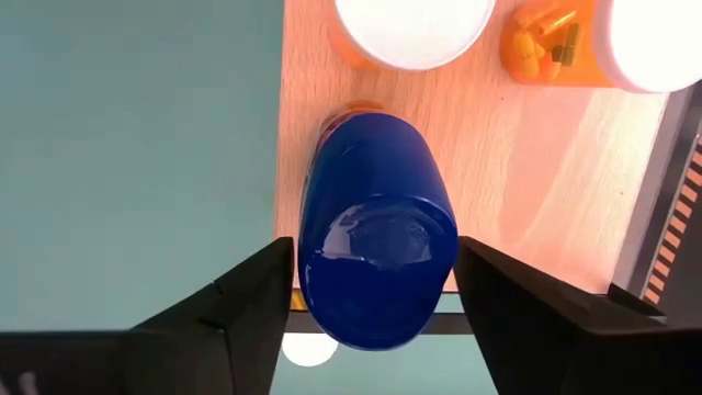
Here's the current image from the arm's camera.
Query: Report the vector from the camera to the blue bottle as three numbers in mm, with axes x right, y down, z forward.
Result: [8, 9, 90]
